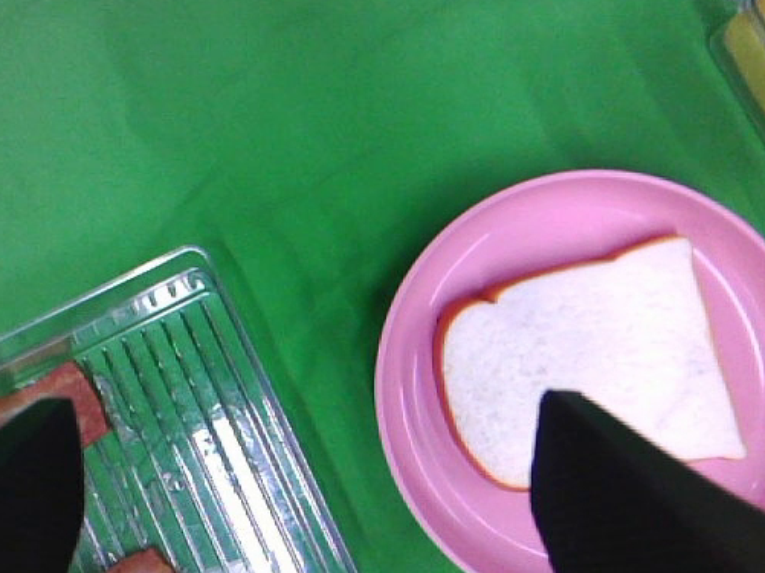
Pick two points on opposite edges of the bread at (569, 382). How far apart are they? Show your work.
Actual span ≈ 12.8 cm
Edge pixels: (449, 415), (712, 344)
Span in pixels = √((712 − 449)² + (415 − 344)²) = 272 px
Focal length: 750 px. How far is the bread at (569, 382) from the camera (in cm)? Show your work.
Depth = focal length × actual span / span in pixels = 750 × 12.8 / 272 = 35.3 cm
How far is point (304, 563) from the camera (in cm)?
37.6
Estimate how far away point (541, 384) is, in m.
0.36
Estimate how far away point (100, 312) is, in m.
0.39
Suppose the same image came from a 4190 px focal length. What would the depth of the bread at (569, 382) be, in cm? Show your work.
Depth = focal length × actual span / span in pixels = 4190 × 12.8 / 272 = 197.2 cm
